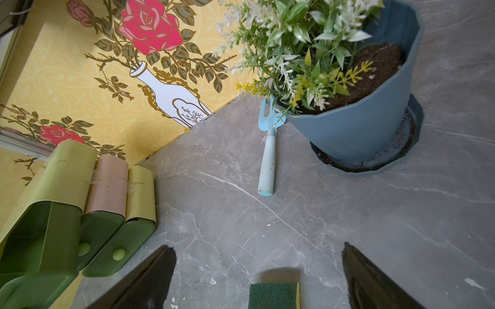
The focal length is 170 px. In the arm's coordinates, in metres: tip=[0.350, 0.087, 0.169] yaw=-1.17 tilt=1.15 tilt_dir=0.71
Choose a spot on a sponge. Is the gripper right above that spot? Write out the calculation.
Sponge: at (269, 295)
Where the gripper would land: (332, 270)
Error right in the picture ≈ -0.076 m
Error up in the picture ≈ -0.024 m
Picture right, in the arm's axes = (cos(yaw), sin(yaw)) = (cos(-1.17), sin(-1.17)) = (0.390, -0.921)
Picture up, in the arm's axes = (-sin(yaw), cos(yaw)) = (0.921, 0.390)
Move = error right × picture right + error up × picture up = -0.076 × (0.390, -0.921) + (-0.024) × (0.921, 0.390) = (-0.052, 0.061) m
Goal = tip + move = (0.350, 0.087) + (-0.052, 0.061) = (0.298, 0.148) m
Length of the move = √((-0.052)² + 0.061²) = 0.080 m
Lined up (within 0.02 m)? 0.080 ≥ 0.02, so no
